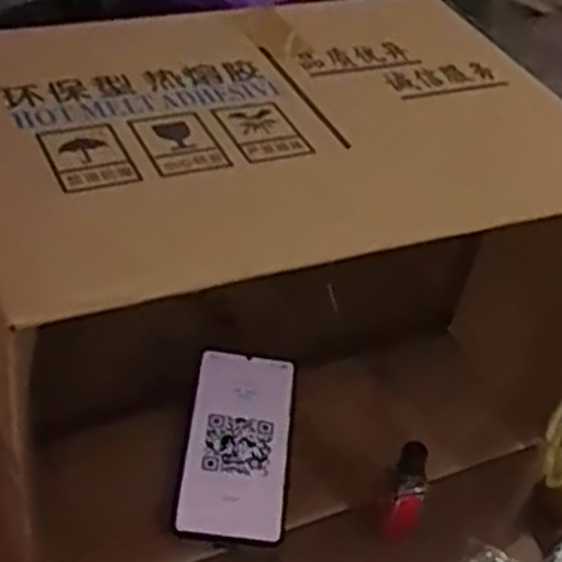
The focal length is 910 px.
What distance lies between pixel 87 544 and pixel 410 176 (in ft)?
1.02

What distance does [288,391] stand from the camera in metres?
0.68

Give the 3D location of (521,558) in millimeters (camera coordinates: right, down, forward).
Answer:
(168, 194, 618)

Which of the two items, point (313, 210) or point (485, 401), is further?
point (485, 401)

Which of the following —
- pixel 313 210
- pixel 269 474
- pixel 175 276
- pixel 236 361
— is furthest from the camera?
pixel 236 361

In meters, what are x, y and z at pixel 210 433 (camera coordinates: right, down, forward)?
(-0.050, 0.108, 0.644)

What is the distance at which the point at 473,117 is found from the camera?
0.58 metres

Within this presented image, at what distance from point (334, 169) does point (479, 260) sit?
0.730 ft

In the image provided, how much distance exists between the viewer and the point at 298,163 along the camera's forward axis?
52.8 cm

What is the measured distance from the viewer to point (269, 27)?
658 mm

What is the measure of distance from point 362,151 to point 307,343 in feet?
0.66

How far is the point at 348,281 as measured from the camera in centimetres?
66.3

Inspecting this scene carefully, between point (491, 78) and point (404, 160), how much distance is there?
5.45 inches

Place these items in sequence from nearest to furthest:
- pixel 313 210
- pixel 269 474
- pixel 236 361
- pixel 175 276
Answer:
1. pixel 175 276
2. pixel 313 210
3. pixel 269 474
4. pixel 236 361

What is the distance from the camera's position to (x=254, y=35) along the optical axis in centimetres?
68.4

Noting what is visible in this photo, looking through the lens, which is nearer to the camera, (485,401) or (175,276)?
(175,276)

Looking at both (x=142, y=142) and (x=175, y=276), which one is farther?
(x=142, y=142)

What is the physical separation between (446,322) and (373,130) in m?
0.23

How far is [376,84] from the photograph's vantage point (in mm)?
608

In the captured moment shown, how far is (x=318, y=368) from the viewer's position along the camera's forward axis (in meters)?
0.72

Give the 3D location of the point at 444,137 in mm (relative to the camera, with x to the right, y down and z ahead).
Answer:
(100, -87, 556)

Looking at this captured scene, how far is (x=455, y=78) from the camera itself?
2.061 feet

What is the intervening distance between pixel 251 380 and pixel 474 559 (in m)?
0.20
